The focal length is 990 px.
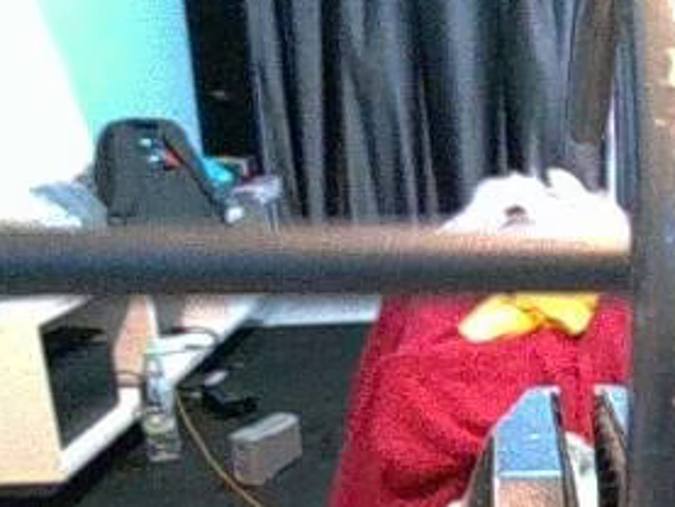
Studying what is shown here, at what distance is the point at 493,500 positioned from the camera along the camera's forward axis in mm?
82

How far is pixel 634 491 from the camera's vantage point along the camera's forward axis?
0.05m

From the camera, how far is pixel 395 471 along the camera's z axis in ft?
4.24

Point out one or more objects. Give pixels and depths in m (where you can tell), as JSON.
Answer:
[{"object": "hook", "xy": [656, 320], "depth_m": 0.053}, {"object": "rail", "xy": [84, 259]}]

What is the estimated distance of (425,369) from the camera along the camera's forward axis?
1389mm

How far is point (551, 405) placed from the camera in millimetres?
98

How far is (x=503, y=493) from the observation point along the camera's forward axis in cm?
8.2

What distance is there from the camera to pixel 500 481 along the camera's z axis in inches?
3.30
